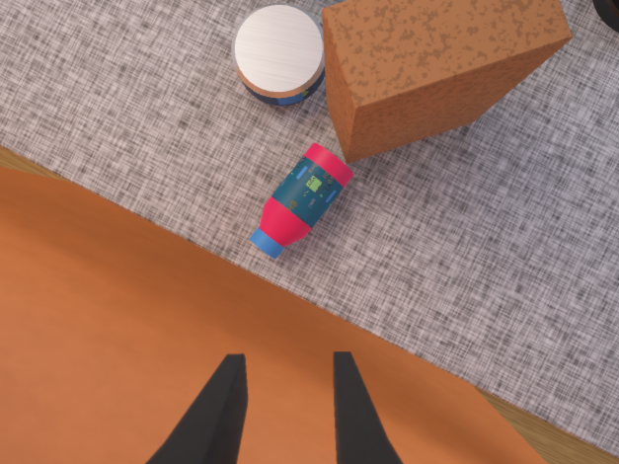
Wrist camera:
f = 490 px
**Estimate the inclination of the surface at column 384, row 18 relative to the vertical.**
90°

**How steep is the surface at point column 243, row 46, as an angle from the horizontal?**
0°

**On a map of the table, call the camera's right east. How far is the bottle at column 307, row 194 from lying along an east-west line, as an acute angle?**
52°

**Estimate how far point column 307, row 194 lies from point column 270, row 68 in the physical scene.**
4.6 in

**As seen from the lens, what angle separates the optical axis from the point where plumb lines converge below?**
3°

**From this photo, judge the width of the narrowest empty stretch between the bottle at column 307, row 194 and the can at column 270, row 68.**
1.7 in

